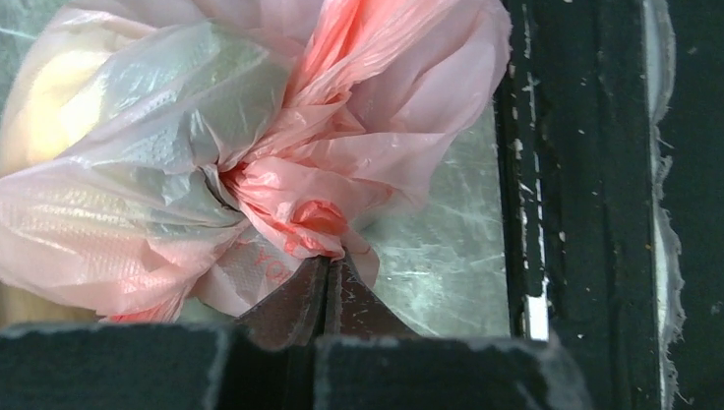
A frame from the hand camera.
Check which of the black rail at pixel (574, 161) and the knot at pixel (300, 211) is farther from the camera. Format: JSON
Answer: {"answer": "black rail"}
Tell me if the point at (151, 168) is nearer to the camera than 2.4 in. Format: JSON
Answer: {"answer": false}
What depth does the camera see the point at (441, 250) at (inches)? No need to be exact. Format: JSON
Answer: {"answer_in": 9}
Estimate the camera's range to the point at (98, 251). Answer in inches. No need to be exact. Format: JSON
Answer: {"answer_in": 5}
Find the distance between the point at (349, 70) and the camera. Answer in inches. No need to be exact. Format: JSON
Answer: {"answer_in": 5}
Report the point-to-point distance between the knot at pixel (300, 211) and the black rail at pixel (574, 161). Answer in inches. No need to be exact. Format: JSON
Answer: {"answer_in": 6}
